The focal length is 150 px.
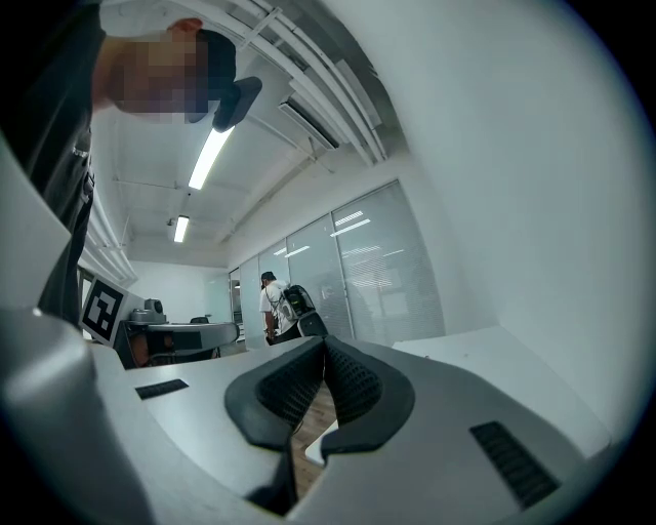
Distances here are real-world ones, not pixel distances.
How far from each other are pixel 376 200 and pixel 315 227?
3.501 feet

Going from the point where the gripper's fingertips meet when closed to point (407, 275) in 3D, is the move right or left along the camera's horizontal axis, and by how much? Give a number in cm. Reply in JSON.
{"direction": "right", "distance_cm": 94.2}

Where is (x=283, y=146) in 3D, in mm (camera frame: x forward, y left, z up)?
(2129, 680, 1843)

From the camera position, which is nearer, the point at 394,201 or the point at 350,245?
the point at 394,201

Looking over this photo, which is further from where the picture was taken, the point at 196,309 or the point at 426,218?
the point at 196,309

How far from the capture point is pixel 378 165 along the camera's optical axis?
1920mm

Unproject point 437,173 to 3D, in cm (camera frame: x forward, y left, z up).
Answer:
(101.5, -92.0, 71.1)

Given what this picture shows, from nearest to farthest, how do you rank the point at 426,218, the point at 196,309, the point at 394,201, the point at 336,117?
the point at 336,117 → the point at 426,218 → the point at 394,201 → the point at 196,309

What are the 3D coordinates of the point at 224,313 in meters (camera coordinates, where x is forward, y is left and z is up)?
(4.150, 3.096, -1.644)

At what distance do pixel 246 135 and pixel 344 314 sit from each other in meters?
2.962

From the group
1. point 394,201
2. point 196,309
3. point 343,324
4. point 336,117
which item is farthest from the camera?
point 196,309

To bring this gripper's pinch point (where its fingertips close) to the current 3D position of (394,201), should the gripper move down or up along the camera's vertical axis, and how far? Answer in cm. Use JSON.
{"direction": "up", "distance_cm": 79.0}

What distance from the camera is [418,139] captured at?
101.7 cm

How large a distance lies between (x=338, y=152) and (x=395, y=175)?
116.8 cm

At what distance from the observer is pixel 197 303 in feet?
11.809

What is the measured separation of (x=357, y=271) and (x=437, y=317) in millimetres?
1103

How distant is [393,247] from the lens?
1766 millimetres

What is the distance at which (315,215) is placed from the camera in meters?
2.538

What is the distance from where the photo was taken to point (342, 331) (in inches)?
80.67

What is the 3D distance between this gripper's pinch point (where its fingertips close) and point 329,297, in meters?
2.186

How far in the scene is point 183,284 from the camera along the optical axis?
3.460 metres

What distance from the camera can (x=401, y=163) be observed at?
5.672ft

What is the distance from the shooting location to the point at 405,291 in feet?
5.363

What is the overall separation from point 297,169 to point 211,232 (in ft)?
10.901

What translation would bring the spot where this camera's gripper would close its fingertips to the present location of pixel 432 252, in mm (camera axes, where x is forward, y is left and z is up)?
(1378, -1162, 132)

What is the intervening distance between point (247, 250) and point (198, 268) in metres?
1.838

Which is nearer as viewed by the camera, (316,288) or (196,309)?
(316,288)
